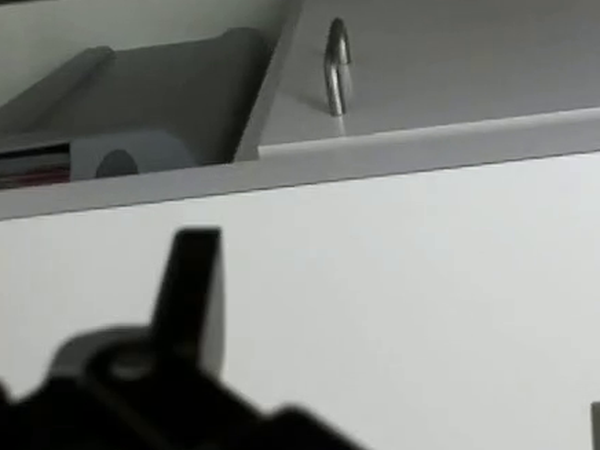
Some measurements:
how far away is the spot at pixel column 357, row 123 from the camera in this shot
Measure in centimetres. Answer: 52.1 cm
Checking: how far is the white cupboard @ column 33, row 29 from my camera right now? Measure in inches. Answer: 47.7 in
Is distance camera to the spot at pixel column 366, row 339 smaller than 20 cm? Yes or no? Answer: no
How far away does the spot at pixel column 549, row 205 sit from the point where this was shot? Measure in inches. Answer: 17.2 in
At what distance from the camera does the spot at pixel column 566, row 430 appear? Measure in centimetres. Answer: 48.0 cm
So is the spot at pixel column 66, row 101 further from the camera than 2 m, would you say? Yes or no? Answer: no
